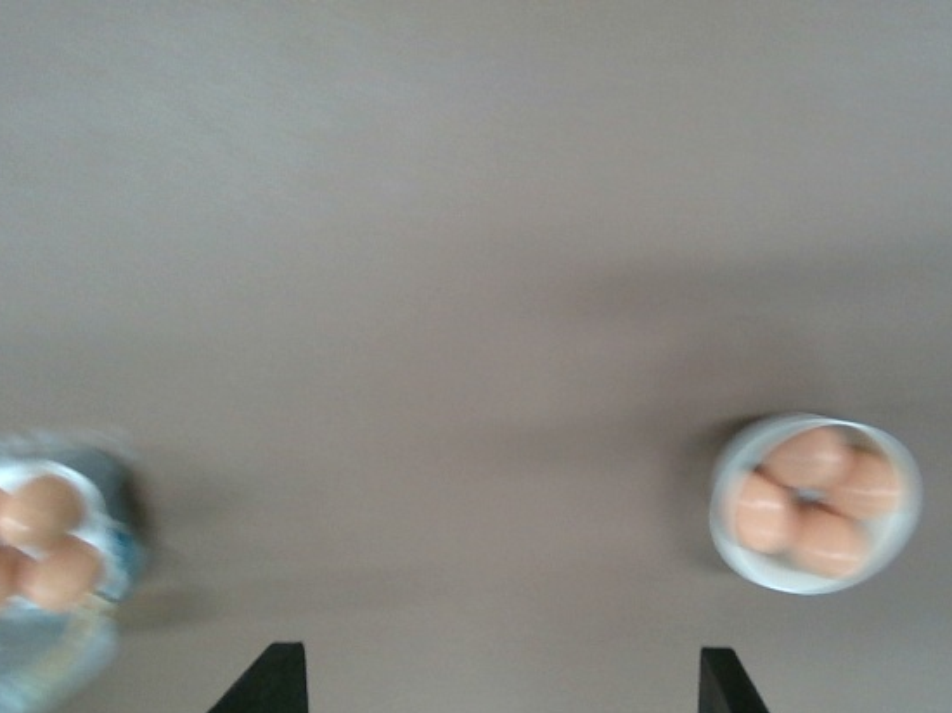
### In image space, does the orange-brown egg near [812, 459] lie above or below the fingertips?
Above

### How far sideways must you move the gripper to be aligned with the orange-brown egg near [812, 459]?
Right by 165mm

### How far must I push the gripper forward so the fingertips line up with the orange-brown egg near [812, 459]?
230mm

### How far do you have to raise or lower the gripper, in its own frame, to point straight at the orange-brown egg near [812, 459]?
Up by 9mm

